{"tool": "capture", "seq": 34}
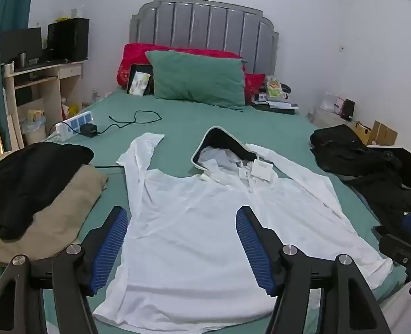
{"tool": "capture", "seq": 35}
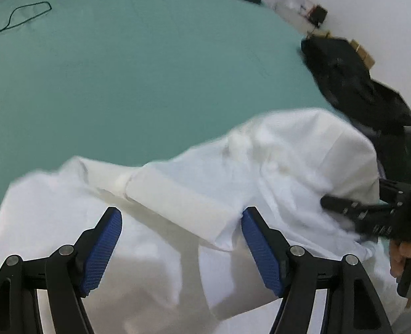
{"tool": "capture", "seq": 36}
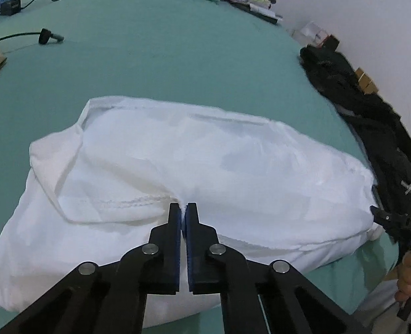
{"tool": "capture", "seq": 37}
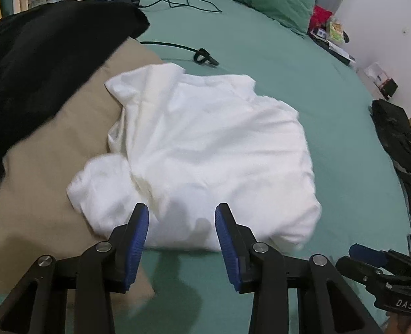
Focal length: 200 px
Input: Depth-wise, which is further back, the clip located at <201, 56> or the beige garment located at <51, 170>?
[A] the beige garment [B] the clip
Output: [B]
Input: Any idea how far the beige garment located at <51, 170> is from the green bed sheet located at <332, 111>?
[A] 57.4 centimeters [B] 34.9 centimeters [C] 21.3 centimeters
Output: [A]
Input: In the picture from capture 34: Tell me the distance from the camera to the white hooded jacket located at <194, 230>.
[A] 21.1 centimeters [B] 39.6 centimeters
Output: [B]
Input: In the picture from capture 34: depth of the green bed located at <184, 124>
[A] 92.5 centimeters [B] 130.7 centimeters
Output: [A]
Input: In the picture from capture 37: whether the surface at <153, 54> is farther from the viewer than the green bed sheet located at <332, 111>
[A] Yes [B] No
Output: [B]
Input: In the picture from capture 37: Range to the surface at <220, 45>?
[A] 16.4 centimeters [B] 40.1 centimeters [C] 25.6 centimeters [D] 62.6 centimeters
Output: [B]
